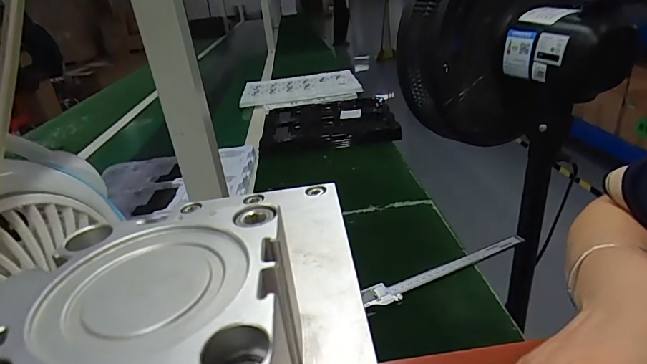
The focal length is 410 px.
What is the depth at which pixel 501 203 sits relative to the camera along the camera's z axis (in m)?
0.913

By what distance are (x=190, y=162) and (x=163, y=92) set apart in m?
0.083

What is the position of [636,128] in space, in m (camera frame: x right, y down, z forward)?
(1.456, -0.248, 1.887)

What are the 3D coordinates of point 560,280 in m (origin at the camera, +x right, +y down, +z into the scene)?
(0.444, 0.184, 0.760)

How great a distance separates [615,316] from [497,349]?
0.260 feet

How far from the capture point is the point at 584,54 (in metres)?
0.522

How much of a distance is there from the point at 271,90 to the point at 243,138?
0.852 feet

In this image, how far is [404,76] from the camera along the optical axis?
0.678 meters

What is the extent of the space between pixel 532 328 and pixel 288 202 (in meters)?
0.754

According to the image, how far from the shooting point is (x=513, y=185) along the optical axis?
890 millimetres

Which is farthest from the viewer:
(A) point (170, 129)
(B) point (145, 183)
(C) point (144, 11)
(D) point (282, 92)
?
(D) point (282, 92)

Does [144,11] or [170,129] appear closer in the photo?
[144,11]

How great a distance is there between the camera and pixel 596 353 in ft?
0.582

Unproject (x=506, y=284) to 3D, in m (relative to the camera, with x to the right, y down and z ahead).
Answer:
(0.371, 0.207, 0.824)

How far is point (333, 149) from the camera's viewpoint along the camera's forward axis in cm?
86.9

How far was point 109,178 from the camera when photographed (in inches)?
32.58

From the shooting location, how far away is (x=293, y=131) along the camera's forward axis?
976 millimetres

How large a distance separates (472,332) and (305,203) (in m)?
0.320

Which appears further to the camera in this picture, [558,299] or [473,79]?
[558,299]

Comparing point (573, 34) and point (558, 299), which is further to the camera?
point (558, 299)

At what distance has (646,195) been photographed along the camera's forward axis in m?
0.324

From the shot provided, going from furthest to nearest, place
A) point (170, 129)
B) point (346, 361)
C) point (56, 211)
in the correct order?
point (170, 129)
point (56, 211)
point (346, 361)

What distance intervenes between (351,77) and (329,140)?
1.820 ft
